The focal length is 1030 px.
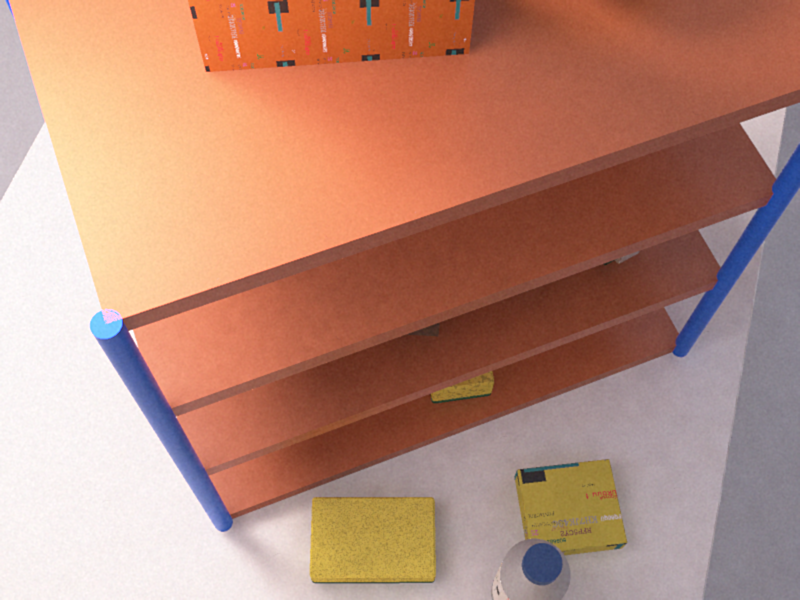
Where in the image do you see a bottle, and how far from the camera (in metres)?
(532,573), 0.783 metres

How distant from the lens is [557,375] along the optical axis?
3.221ft

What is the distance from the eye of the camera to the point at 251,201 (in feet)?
1.890

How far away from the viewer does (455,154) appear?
59.2 cm

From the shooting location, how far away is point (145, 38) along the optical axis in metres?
0.626

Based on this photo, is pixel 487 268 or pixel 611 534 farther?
pixel 611 534

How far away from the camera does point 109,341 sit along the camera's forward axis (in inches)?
21.36

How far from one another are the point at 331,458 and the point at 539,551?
234 millimetres

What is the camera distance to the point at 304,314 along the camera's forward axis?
0.700 metres

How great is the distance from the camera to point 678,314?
3.377 ft

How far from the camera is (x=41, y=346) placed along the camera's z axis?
100.6cm

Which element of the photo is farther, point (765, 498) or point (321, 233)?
point (765, 498)

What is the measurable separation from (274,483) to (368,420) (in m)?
0.104

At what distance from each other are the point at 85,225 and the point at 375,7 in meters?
0.203

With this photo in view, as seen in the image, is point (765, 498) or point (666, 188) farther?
point (765, 498)

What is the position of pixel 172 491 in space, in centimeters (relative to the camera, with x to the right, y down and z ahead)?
(-20.9, 17.6, 94.5)

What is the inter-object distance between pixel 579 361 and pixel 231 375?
0.420 meters

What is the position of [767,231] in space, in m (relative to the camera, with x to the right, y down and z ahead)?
(0.281, -0.052, 0.786)
